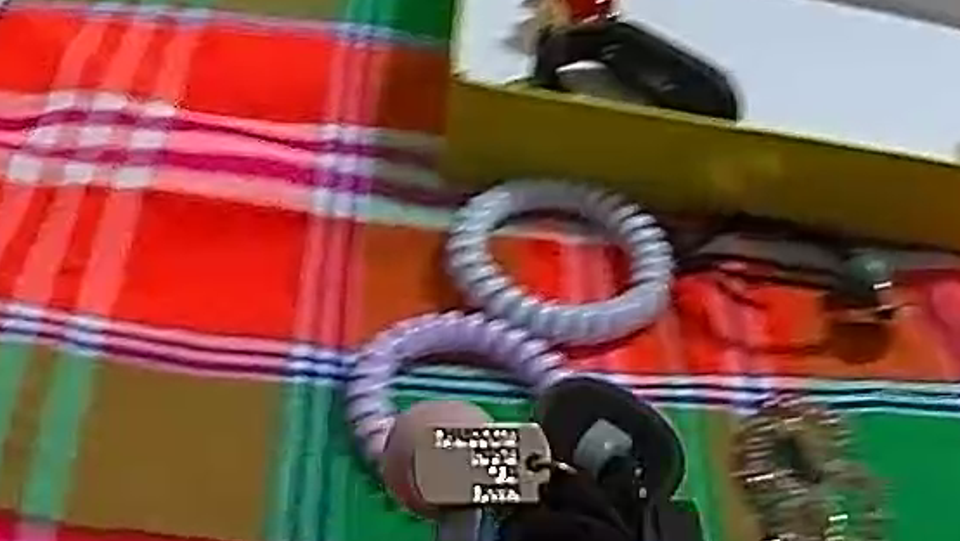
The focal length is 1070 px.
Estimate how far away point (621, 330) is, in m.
0.252
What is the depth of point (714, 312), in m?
0.266
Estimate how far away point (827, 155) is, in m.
0.273
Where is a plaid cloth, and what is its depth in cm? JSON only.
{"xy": [23, 512], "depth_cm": 19.0}
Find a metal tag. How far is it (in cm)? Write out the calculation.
Location: (475, 465)
Opposite edges: (412, 469), (554, 462)
Apparent size = sqrt((554 - 412)**2 + (469 - 462)**2) = 142 px
Real size ~ 1.6 cm
Distance from the camera = focal length * real size / apparent size = 1070 * 1.6 / 142 = 12.1 cm
